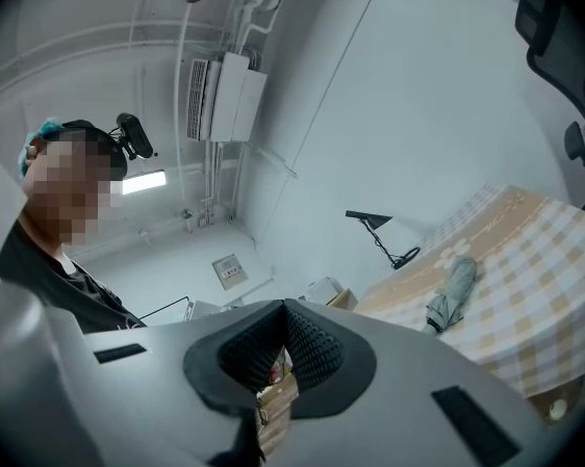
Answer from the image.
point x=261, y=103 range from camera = 158.4 cm
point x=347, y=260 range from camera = 153.4 cm
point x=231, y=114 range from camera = 132.8 cm
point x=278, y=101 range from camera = 140.1 cm
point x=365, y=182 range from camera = 113.7 cm
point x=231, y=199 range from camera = 275.0 cm
